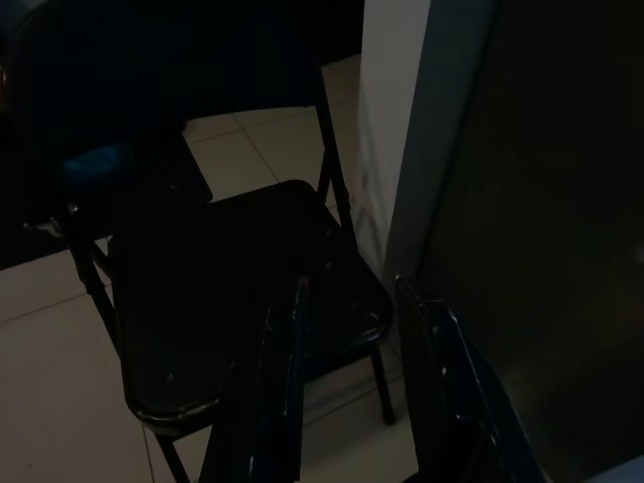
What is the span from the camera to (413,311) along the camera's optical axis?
9.3 centimetres

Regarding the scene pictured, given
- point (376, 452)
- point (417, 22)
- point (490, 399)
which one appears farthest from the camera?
point (376, 452)

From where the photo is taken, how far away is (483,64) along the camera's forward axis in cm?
51.1

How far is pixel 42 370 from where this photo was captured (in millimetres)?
885

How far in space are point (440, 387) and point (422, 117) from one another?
0.530 meters

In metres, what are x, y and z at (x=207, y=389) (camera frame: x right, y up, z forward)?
(-0.138, -0.178, 0.481)

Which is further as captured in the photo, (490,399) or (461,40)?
(461,40)

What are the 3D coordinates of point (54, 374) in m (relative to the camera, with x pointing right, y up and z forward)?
(-0.592, -0.294, 0.878)

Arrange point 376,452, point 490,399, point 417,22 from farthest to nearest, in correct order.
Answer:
1. point 376,452
2. point 417,22
3. point 490,399

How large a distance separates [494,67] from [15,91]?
1.834ft

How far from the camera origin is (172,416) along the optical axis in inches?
18.10

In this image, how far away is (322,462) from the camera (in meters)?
0.779

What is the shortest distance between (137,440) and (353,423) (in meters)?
0.435

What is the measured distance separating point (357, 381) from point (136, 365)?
1.622ft

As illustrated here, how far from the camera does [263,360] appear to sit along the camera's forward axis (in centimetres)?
7.4

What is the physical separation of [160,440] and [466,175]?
2.069 feet

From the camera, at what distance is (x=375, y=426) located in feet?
2.658

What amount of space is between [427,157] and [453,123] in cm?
6.2

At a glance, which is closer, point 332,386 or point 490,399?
point 490,399

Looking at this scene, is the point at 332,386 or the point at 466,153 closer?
the point at 466,153

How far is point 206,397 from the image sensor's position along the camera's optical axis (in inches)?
18.63

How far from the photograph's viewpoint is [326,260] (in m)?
0.613

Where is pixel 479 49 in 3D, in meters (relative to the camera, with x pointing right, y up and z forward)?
(0.200, 0.244, 0.506)
